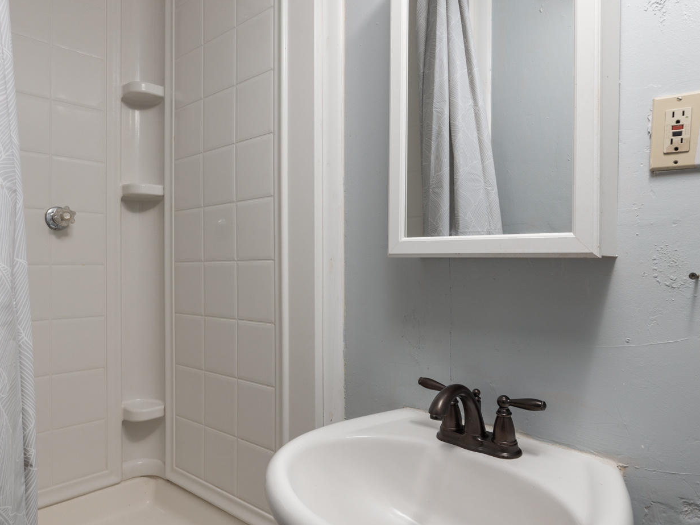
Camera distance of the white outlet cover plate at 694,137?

81.7 cm

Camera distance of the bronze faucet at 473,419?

95.3 cm

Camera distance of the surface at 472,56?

101.6 cm

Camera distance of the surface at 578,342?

92.8 cm

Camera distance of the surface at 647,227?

86.4 cm

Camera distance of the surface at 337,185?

126.7 cm

